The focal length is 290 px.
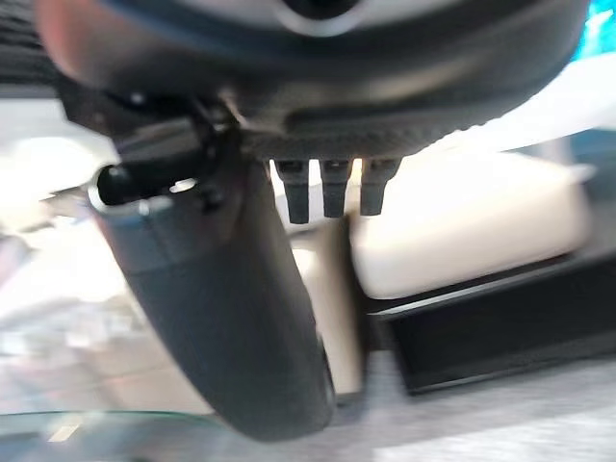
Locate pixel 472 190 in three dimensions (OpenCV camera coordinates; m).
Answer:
(0.281, -0.084, 0.491)

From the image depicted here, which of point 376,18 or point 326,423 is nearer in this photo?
point 376,18

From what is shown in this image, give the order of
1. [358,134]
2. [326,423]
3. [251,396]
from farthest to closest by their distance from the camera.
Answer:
[326,423] → [251,396] → [358,134]

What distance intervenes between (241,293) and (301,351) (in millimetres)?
32

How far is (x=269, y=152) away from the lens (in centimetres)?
6.8

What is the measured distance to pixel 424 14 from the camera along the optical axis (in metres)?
0.042

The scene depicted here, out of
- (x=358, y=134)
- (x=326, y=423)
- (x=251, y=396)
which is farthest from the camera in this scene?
(x=326, y=423)

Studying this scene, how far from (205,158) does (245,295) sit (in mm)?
33

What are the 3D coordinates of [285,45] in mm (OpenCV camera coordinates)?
(-3, -30, 44)

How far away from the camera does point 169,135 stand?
56 millimetres

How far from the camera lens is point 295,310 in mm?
85

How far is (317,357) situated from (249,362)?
0.027 metres

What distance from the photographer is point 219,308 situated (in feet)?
0.227

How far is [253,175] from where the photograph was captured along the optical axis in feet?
0.221

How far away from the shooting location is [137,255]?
2.37 inches

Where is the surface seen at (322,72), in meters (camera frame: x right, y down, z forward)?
(0.003, -0.027, 0.048)

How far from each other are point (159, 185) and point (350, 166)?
80mm

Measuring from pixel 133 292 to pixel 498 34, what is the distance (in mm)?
85

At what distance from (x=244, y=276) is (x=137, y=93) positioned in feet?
0.137

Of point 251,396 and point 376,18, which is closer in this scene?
point 376,18

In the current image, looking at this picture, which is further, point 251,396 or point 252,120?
point 251,396

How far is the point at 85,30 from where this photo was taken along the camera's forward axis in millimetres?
43

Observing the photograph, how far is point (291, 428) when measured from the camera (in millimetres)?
99
